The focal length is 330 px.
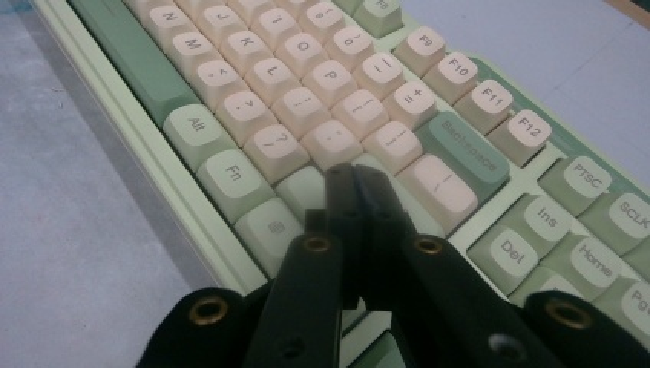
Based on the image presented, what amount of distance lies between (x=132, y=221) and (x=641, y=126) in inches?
11.40

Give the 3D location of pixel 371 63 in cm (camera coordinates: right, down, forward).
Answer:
(2.0, -5.0, 13.8)

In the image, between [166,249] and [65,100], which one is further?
[65,100]

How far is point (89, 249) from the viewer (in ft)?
0.38

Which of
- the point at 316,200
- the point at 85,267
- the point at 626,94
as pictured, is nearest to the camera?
the point at 316,200

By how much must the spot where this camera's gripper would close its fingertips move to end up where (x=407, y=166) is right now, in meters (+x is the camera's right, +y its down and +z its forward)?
(0.022, -0.013, 0.012)

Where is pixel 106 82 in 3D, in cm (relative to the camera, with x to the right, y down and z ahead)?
(-8.3, -3.9, 12.6)

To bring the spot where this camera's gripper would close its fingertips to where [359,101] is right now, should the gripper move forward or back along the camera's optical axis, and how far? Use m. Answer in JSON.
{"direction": "forward", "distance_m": 0.018}

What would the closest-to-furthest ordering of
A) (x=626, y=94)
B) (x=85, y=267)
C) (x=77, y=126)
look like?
(x=85, y=267), (x=77, y=126), (x=626, y=94)

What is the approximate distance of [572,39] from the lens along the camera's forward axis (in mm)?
247

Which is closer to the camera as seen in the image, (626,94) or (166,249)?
(166,249)

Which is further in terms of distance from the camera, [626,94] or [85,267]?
[626,94]

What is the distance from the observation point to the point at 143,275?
0.12 meters

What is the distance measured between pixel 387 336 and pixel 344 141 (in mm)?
65

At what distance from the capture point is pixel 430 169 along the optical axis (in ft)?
0.39

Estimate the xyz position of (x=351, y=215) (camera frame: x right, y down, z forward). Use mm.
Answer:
(6, 7, 78)

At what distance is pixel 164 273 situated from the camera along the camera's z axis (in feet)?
0.38

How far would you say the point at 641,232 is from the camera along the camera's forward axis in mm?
115

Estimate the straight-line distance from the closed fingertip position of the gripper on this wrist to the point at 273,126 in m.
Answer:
0.04

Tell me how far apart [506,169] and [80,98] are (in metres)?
0.18

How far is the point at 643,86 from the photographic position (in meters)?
0.23

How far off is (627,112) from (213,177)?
0.851 feet

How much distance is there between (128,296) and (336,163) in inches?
3.29

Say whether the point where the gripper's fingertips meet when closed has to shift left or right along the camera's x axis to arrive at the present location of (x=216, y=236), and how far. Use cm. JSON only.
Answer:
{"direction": "left", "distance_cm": 4.2}

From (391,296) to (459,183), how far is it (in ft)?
0.19

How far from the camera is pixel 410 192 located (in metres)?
0.12

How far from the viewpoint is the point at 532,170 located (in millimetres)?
131
